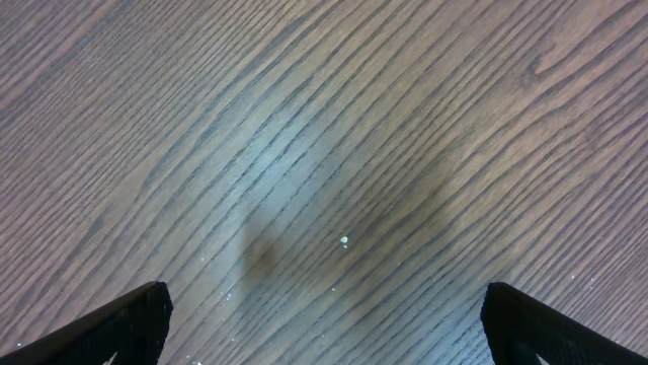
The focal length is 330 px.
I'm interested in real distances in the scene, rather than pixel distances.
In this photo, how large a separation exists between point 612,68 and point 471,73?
84 mm

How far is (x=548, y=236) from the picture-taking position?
0.629 ft

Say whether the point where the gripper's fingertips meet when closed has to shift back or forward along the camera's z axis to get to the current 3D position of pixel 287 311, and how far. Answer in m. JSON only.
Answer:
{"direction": "forward", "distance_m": 0.098}

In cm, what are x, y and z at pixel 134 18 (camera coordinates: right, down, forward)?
(-11.5, -10.0, 20.0)

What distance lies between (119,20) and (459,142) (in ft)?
0.718

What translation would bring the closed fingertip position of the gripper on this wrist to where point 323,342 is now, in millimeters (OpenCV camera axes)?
(2, 59, 97)

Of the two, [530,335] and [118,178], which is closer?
[530,335]

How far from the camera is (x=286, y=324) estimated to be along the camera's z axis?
19.2cm

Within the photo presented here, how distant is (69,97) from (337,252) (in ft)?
0.618

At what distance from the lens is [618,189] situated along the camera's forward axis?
0.192 m

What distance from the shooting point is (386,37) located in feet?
0.644

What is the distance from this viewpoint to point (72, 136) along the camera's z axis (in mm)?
198

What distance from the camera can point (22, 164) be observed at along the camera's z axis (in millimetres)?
198

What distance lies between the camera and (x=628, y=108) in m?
0.193

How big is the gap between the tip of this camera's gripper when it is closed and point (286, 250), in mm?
101

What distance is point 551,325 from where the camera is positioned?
67 mm

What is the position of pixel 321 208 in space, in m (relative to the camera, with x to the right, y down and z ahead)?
(0.000, 0.016, 0.194)

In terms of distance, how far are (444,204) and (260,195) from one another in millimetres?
109

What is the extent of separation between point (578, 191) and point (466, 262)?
0.079 meters

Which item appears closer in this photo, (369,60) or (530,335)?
(530,335)

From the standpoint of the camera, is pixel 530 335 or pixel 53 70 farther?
pixel 53 70

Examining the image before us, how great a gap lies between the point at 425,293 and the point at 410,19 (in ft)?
0.534

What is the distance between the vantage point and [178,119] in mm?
197

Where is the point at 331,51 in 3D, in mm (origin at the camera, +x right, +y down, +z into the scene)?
(6, -78, 197)

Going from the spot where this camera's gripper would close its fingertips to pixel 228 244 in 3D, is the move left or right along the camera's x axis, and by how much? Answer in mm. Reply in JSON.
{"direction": "left", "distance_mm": 55}
